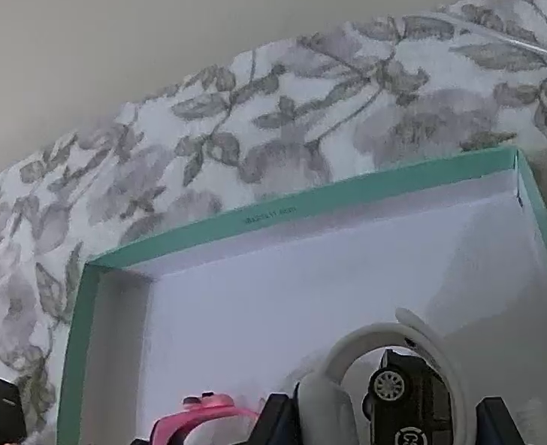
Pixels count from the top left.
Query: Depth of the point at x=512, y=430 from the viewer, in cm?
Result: Around 8.4 cm.
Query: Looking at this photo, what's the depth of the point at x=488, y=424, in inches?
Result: About 3.5 in from the camera.
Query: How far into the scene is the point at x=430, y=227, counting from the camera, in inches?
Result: Close to 7.7 in.
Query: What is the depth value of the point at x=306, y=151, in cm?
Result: It's roughly 26.0 cm from the lens.
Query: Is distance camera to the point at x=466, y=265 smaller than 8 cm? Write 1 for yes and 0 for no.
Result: 0
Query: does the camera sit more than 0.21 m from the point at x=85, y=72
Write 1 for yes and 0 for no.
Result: 1
